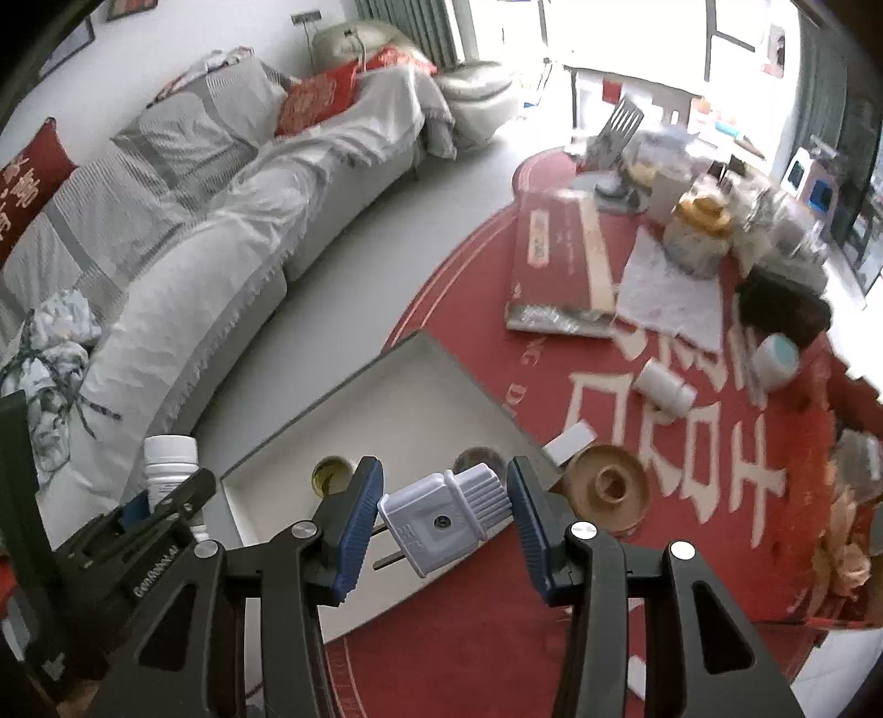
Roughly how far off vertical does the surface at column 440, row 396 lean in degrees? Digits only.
87

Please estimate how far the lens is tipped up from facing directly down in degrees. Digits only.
35

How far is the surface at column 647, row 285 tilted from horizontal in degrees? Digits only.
1

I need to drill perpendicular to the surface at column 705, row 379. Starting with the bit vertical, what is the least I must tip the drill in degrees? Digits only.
0

